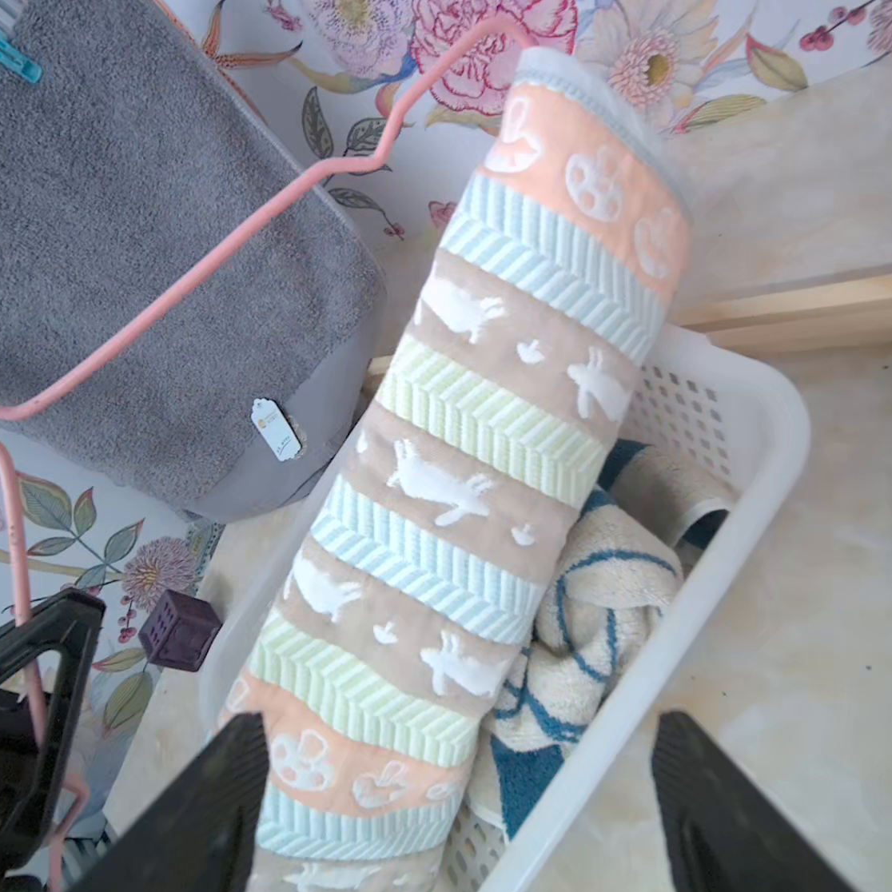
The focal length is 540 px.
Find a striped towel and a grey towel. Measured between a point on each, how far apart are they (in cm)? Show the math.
Striped towel: pixel (398, 624), depth ~ 22.4 cm
Grey towel: pixel (84, 181), depth ~ 42.8 cm
Difference across the image ~ 38.2 cm
Depth difference = 42.8 - 22.4 = 20.4 cm
Total distance = sqrt(difference across the image**2 + depth difference**2) = sqrt(38.2**2 + 20.4**2) = 43.3 cm
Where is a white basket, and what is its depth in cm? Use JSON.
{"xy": [712, 404], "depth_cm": 25.2}
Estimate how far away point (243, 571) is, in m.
0.615
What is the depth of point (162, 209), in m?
0.452
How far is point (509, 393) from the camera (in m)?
0.214
